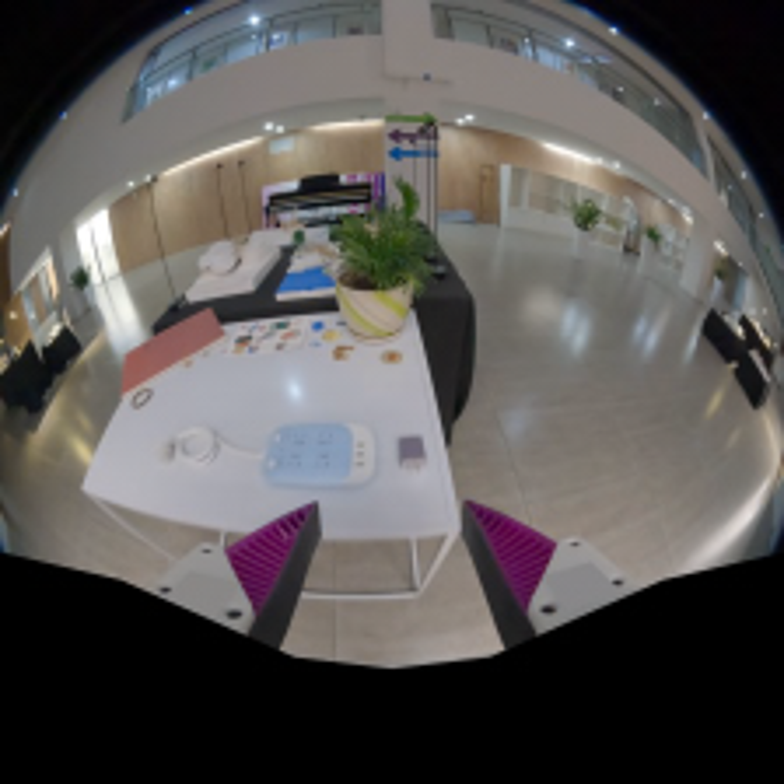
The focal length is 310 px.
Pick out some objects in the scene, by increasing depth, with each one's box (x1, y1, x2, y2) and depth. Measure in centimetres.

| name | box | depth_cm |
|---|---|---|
| blue power strip | [262, 424, 374, 486] | 45.7 |
| potted green plant | [336, 178, 438, 340] | 57.6 |
| sticker sheet | [220, 318, 308, 357] | 77.4 |
| red folder | [122, 308, 224, 396] | 78.6 |
| blue folded cloth | [276, 270, 336, 298] | 100.1 |
| potted green plant | [570, 200, 602, 259] | 340.6 |

